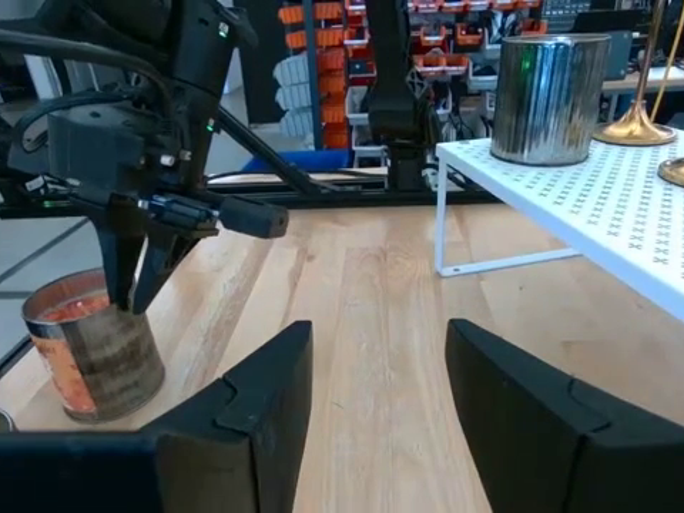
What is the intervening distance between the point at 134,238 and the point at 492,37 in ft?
7.072

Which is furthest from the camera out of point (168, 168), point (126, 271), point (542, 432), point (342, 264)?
point (342, 264)

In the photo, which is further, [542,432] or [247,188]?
[247,188]

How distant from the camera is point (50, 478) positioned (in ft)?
0.116

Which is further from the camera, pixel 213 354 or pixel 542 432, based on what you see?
pixel 213 354

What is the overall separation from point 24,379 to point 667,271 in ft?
1.484

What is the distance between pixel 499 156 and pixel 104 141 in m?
0.292

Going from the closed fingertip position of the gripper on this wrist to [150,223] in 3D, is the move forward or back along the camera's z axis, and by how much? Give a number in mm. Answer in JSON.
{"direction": "forward", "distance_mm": 172}

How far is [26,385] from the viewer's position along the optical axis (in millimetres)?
369

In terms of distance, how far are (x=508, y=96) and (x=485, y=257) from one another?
205 mm

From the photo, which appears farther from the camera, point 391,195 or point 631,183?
point 391,195

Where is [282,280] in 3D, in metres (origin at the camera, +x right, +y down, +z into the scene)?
(-0.064, 0.026, 0.500)

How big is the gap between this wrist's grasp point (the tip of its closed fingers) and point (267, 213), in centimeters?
18.4

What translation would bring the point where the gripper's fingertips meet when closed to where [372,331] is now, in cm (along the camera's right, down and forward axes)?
(1.8, 4.7, 30.1)

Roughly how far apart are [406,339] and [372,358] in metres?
0.038

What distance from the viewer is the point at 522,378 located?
0.074 metres

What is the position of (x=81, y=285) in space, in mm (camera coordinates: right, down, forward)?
(-195, 22, 341)

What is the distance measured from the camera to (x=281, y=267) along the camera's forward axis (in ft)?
1.729

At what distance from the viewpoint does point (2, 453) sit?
35 millimetres

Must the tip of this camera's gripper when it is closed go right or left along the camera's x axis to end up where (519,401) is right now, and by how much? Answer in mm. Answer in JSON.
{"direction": "right", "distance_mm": 19}

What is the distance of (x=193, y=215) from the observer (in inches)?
10.78

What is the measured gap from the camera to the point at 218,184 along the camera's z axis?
74.4 centimetres

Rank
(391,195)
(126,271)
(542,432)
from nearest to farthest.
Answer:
(542,432) < (126,271) < (391,195)

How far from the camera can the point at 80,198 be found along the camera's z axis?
28.6cm

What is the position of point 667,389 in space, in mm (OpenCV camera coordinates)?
(231, 95, 329)

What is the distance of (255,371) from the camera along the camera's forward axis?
0.252 ft

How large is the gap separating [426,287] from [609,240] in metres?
0.238
